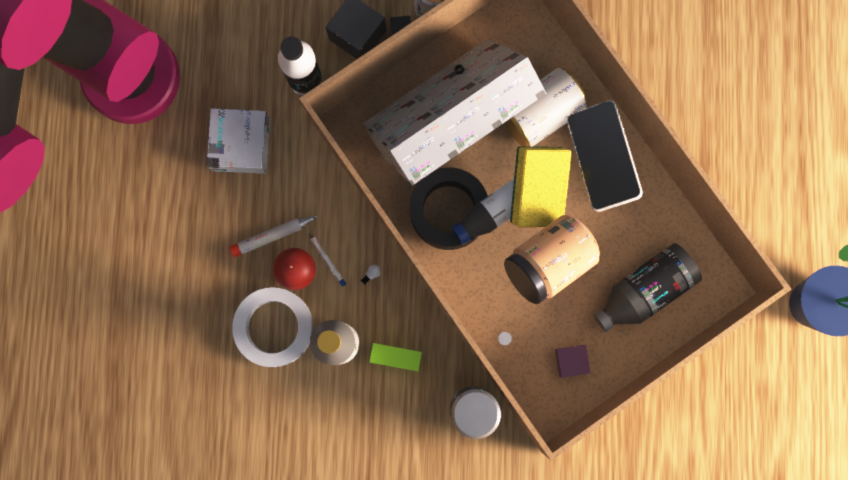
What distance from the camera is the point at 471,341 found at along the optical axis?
1.356m

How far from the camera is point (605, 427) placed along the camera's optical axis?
1460 mm

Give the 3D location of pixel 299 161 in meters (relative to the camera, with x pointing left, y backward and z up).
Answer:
(0.186, -1.506, 0.117)

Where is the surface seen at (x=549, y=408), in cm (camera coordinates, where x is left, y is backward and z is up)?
(-18.2, -146.1, -24.5)

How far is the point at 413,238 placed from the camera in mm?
1490

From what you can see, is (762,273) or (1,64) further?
(762,273)

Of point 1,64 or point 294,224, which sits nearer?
point 1,64

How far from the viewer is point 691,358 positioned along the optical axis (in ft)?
4.436

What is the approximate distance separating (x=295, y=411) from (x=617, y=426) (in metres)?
0.468

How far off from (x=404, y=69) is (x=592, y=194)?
0.345 metres

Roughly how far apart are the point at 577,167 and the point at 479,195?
164 millimetres

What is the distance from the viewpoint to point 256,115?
4.821 ft

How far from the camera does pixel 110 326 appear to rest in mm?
1479

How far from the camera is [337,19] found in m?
1.467

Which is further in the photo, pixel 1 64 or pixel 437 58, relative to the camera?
pixel 437 58

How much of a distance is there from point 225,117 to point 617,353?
668 mm

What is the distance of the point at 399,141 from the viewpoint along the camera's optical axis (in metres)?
1.354
